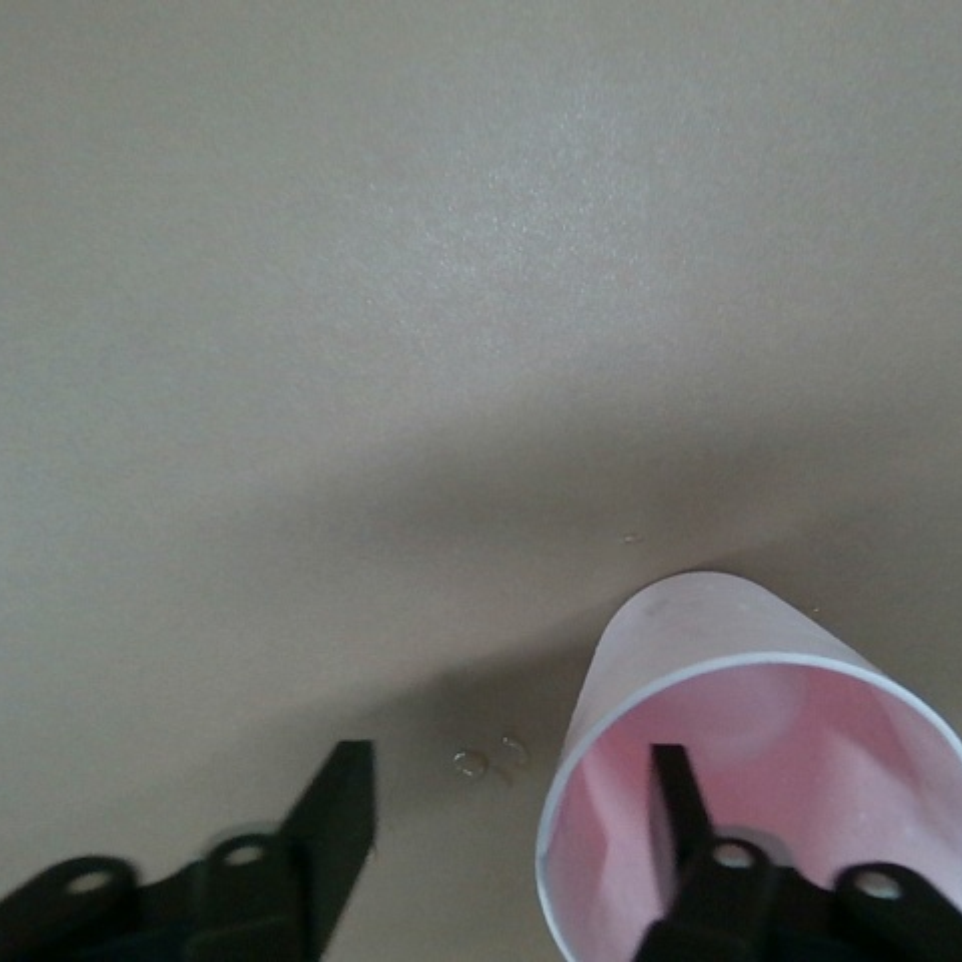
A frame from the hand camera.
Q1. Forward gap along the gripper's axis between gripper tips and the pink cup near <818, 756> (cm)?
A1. That'd be 2.5cm.

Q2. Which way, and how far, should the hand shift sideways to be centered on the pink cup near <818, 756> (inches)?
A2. 2.9in right, roughly.

